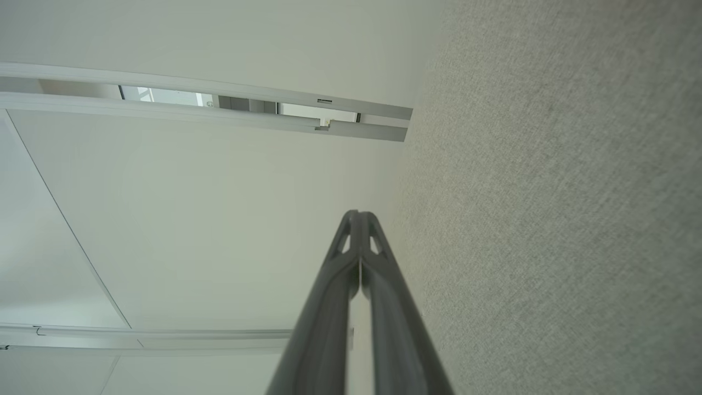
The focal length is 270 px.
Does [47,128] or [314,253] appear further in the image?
[314,253]

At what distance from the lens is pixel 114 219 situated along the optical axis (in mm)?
743

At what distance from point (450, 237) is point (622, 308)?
0.138 meters

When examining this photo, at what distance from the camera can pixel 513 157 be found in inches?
7.14

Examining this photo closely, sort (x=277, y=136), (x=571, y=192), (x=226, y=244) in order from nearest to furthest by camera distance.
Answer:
1. (x=571, y=192)
2. (x=277, y=136)
3. (x=226, y=244)

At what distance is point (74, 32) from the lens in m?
0.526

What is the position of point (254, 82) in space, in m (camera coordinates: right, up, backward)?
(-0.217, 0.263, -0.624)

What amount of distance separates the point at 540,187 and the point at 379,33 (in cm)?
55.6

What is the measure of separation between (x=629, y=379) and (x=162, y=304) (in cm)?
118.4

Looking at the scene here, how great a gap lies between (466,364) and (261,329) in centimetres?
107.6

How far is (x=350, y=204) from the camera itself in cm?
83.4

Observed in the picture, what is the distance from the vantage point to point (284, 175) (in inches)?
29.44

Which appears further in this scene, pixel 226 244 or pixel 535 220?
pixel 226 244

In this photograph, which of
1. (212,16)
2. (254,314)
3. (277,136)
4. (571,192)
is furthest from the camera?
(254,314)

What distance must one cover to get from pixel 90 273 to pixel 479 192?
1151 mm

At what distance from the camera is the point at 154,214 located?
74.8 cm

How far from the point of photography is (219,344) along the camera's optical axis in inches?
42.36

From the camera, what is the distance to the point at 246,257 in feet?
2.884

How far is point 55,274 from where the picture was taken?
2.725 ft

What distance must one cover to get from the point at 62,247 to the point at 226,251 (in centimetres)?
47.6

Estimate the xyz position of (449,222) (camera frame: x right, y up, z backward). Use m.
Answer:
(0.094, -0.025, -0.250)

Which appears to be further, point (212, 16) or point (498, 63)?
point (212, 16)

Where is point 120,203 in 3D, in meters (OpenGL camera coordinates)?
(-0.616, -0.022, -0.720)
